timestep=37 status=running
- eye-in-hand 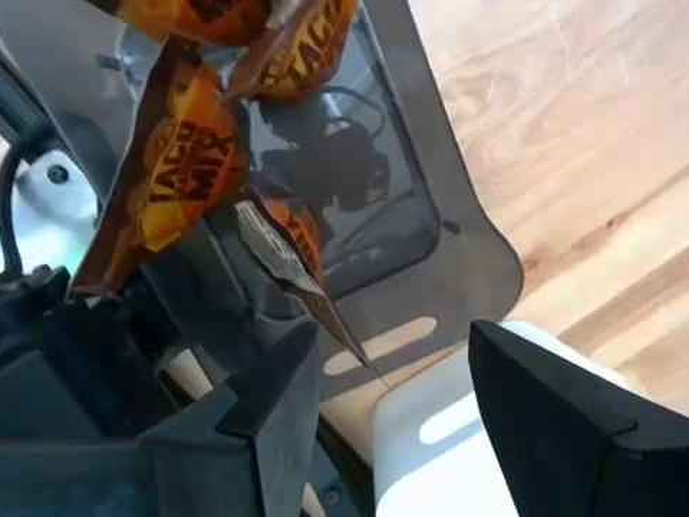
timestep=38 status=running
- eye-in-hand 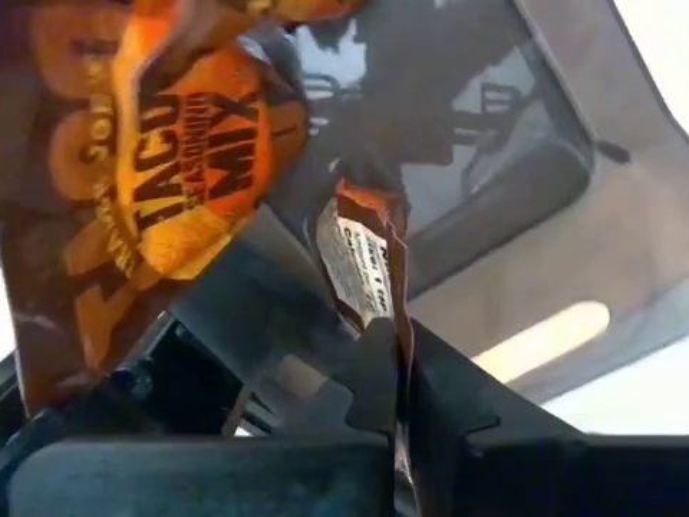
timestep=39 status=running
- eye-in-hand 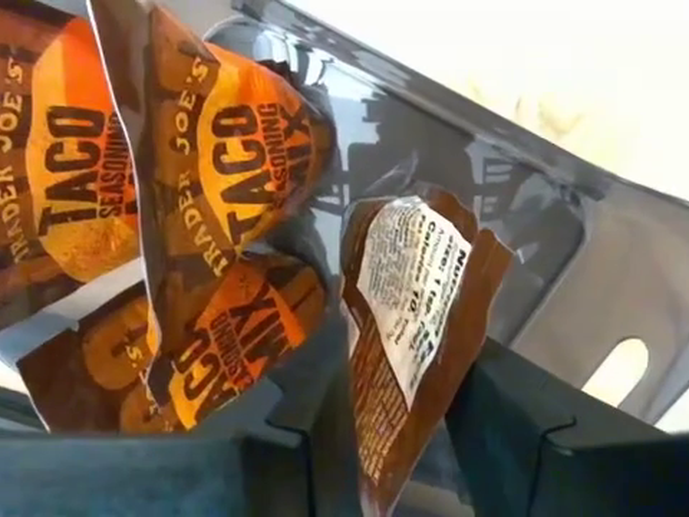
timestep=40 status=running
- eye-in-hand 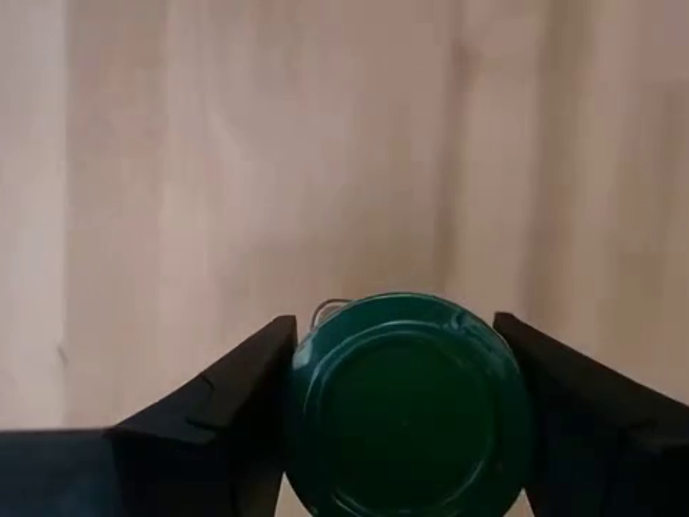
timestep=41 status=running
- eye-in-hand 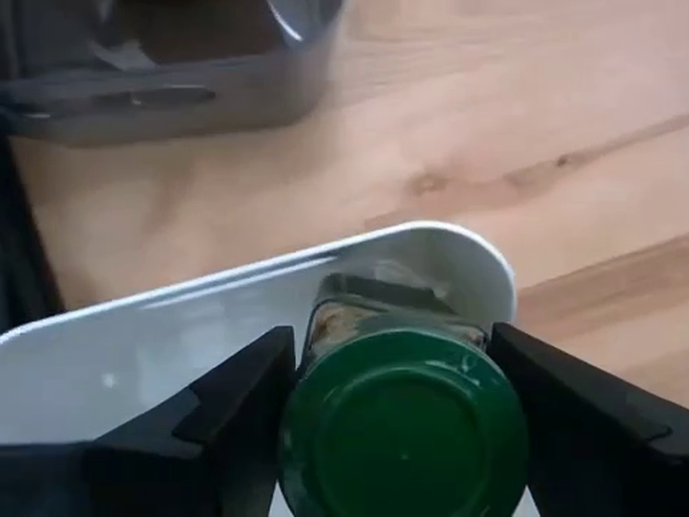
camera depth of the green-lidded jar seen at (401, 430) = 8 centimetres
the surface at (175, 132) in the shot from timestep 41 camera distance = 19 centimetres
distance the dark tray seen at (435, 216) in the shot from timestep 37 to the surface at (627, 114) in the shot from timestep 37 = 12 centimetres
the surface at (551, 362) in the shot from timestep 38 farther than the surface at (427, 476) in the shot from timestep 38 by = 15 centimetres
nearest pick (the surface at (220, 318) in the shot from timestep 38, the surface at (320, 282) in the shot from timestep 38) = the surface at (220, 318) in the shot from timestep 38
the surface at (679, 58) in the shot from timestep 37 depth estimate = 26 centimetres
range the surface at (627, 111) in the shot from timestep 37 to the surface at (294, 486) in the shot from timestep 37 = 28 centimetres
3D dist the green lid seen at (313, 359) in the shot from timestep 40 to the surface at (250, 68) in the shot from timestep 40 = 19 centimetres
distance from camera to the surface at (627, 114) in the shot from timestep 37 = 26 centimetres
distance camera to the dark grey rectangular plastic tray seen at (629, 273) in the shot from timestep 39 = 20 centimetres
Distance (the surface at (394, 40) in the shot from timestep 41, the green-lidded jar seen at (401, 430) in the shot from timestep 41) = 17 centimetres
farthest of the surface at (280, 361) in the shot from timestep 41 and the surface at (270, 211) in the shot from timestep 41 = the surface at (270, 211) in the shot from timestep 41
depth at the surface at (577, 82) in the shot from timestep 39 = 18 centimetres
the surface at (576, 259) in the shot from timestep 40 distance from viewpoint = 24 centimetres
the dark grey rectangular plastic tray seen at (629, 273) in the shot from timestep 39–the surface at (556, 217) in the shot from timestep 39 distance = 4 centimetres
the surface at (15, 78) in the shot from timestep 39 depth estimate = 10 centimetres
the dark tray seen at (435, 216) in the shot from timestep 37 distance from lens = 27 centimetres
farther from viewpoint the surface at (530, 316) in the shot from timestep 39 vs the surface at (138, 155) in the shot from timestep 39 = the surface at (530, 316) in the shot from timestep 39
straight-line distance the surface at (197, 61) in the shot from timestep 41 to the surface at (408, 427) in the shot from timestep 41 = 17 centimetres
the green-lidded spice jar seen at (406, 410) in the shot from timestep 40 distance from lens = 8 centimetres
